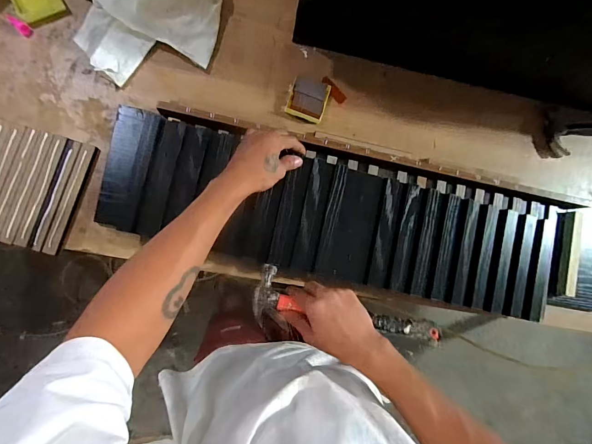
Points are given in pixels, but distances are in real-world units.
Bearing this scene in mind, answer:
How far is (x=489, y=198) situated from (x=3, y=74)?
83.0 centimetres

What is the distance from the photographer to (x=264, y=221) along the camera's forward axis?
0.50 metres

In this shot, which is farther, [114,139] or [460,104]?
[460,104]

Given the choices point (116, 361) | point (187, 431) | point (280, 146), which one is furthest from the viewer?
point (280, 146)

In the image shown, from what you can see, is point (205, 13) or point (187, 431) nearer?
point (187, 431)

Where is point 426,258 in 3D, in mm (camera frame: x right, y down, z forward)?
(213, 60, 541)

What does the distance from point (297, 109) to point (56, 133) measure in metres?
0.39

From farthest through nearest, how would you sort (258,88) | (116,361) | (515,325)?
(515,325)
(258,88)
(116,361)

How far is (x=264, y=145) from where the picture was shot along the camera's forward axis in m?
0.43

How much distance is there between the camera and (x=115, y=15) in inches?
19.45

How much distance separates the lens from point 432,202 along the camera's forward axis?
546mm

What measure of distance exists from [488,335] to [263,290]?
1810 mm

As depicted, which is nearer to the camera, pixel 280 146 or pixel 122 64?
pixel 280 146

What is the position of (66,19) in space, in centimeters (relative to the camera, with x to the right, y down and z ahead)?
(-36.8, -32.5, 51.7)

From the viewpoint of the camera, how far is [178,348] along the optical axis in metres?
1.33

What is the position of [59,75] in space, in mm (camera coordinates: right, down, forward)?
(-376, -232, 511)

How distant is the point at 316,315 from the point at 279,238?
0.454 ft

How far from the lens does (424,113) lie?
2.004ft

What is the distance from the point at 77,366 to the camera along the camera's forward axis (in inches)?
9.69

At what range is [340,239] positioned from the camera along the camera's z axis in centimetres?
52.2

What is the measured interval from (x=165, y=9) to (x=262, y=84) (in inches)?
6.99

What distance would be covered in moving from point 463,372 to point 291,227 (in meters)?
1.69

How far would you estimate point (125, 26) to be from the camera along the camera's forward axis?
0.51m
